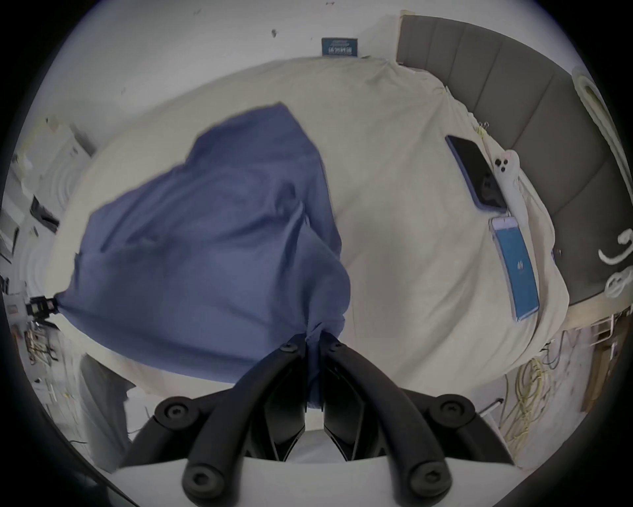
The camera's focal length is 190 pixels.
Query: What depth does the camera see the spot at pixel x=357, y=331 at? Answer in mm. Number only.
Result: 162
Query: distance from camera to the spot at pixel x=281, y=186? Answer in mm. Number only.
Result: 205
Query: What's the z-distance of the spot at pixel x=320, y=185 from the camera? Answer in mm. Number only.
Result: 208
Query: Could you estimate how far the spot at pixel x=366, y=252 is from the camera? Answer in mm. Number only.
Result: 188
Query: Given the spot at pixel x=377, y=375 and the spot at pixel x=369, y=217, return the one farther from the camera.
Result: spot at pixel x=369, y=217
